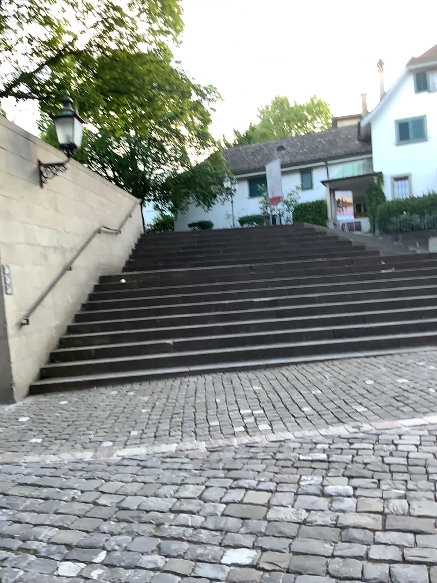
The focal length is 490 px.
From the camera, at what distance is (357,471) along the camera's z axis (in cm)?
302

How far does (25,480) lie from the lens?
10.9 feet

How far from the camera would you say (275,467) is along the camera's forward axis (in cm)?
320

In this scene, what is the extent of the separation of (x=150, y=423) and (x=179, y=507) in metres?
1.66

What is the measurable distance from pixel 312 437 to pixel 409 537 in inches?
57.5

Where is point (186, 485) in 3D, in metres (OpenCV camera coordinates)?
(-0.19, 1.25, 3.05)

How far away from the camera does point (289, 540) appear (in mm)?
2334

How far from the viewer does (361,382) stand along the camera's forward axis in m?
4.98

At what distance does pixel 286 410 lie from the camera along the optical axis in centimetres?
441

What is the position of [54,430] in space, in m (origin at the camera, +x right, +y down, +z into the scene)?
(-1.47, 1.31, 4.38)

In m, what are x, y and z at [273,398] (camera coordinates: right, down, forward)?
(0.55, 1.12, 4.78)

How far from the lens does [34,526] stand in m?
2.68

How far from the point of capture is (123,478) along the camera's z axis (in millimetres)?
3242

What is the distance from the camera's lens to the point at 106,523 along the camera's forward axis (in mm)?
2654
